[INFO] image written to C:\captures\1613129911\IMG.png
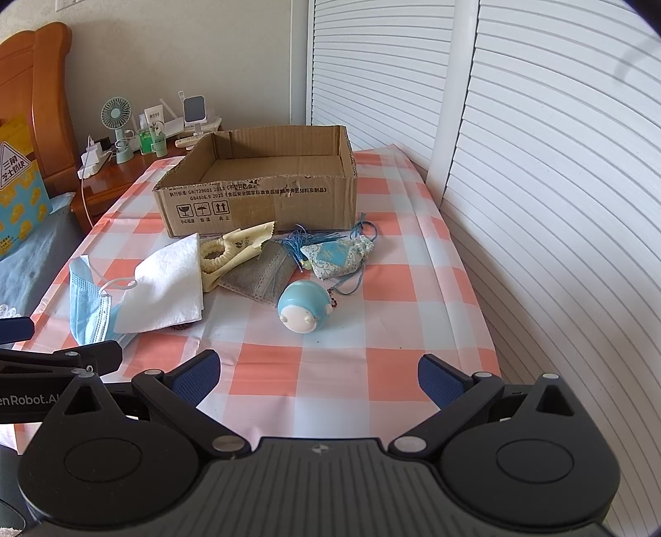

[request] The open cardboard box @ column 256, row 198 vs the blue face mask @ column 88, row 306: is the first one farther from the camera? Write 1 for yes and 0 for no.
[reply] 1
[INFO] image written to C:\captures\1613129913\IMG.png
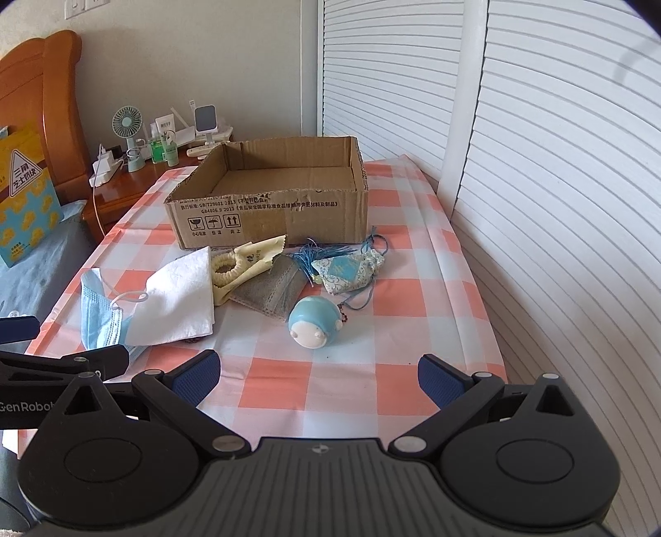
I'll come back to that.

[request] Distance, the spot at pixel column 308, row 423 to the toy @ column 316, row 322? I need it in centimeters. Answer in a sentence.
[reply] The spot at pixel column 308, row 423 and the toy @ column 316, row 322 sit about 8.4 centimeters from each other.
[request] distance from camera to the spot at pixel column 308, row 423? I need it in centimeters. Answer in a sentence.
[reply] The spot at pixel column 308, row 423 sits 22.5 centimeters from the camera.
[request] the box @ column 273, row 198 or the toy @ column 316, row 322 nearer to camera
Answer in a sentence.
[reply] Of the box @ column 273, row 198 and the toy @ column 316, row 322, the shallower in depth is the toy.
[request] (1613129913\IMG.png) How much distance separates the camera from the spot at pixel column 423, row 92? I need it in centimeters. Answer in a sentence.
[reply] The depth of the spot at pixel column 423, row 92 is 50.8 centimeters.
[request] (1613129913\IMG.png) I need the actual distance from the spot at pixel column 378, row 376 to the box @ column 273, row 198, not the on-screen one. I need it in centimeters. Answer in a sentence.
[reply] A string stretched from the spot at pixel column 378, row 376 to the box @ column 273, row 198 would measure 22.2 centimeters.
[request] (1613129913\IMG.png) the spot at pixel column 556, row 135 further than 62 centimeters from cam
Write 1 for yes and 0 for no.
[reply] 0
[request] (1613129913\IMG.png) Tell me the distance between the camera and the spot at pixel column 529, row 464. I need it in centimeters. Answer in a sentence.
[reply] The distance from the camera to the spot at pixel column 529, row 464 is 4.2 centimeters.
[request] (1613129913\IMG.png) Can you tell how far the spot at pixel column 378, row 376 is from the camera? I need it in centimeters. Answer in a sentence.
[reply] The distance between the camera and the spot at pixel column 378, row 376 comes out to 25.6 centimeters.
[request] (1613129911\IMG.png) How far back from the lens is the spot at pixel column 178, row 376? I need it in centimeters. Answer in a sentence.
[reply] The spot at pixel column 178, row 376 is at a depth of 9.5 centimeters.
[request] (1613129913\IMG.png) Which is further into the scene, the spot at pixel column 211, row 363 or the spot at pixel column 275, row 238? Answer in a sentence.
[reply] For the spot at pixel column 211, row 363 versus the spot at pixel column 275, row 238, the deeper object is the spot at pixel column 275, row 238.
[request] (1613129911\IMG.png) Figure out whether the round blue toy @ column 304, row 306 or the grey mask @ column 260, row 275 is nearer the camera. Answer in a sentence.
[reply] Measured from the camera, the closer of the grey mask @ column 260, row 275 and the round blue toy @ column 304, row 306 is the round blue toy.
